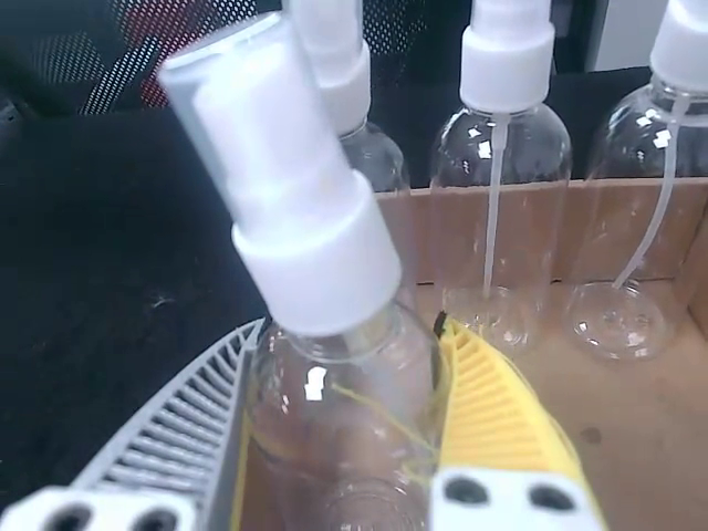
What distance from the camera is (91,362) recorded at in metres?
0.24

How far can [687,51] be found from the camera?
0.367 ft

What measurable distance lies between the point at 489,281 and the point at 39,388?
8.18 inches

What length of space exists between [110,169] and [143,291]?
0.15 metres

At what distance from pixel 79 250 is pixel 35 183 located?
0.12 meters

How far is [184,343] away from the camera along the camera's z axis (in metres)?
0.24

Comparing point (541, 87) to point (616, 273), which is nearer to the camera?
point (541, 87)

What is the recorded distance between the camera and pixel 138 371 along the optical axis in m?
0.23

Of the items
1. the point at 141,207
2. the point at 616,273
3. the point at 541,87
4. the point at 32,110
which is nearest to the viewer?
the point at 541,87

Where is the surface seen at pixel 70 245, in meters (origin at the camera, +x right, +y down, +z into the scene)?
(-0.170, -0.009, 0.317)

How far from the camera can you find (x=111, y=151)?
403 millimetres

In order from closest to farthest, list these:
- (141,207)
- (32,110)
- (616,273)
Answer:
(616,273) < (141,207) < (32,110)

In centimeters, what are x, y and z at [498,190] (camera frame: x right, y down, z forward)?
(4.5, -2.0, 14.4)

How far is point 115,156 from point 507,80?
1.146 feet

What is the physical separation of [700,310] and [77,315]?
28.9 centimetres

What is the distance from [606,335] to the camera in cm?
19.7

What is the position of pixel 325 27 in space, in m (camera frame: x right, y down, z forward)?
(-0.003, -0.052, 0.112)

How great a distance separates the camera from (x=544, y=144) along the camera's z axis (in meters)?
0.14

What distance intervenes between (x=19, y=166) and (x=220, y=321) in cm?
28.0

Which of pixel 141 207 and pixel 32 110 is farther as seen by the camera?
pixel 32 110

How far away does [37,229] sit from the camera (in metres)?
0.34

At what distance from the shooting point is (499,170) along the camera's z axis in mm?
139

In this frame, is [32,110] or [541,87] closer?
[541,87]
